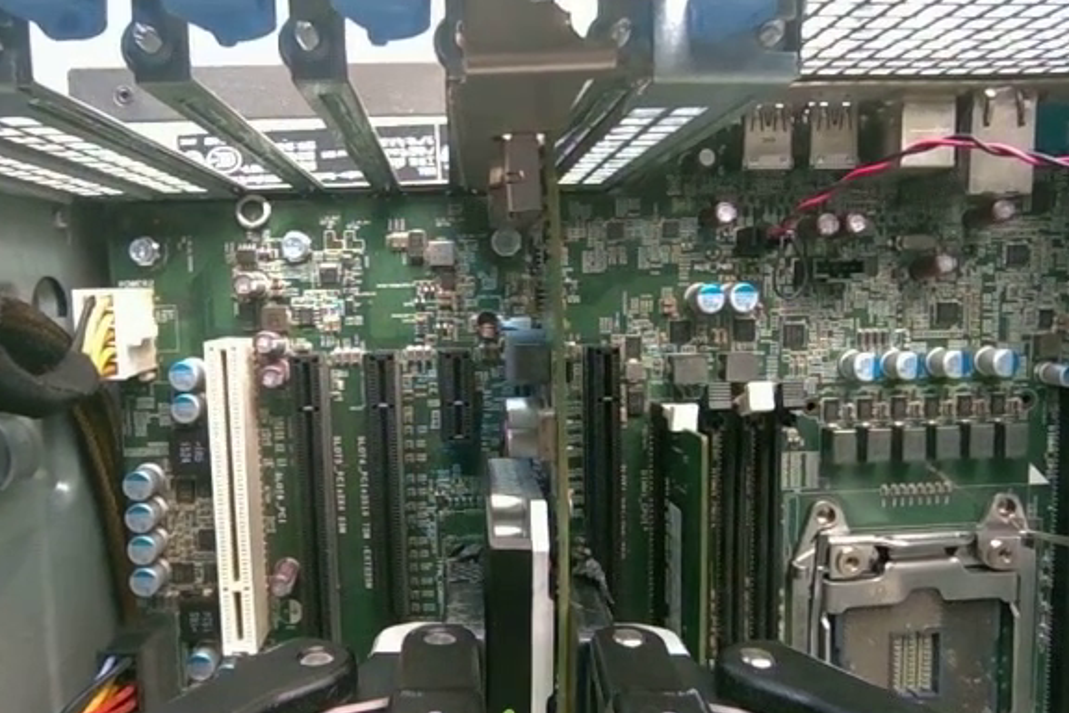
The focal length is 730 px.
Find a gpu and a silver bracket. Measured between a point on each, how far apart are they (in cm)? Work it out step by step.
Gpu: at (518, 587), depth ≈ 12.4 cm
Silver bracket: at (515, 67), depth ≈ 9.5 cm
Difference in the image plane ≈ 7.7 cm
Depth difference = 12.4 - 9.5 = 2.9 cm
Distance = √(difference in the image plane² + depth difference²) = √(7.7² + 2.9²) = 8.2 cm
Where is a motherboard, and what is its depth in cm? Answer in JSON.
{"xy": [414, 364], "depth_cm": 20.7}
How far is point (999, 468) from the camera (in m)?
0.22
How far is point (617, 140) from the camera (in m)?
0.14
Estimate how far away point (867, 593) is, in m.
0.21
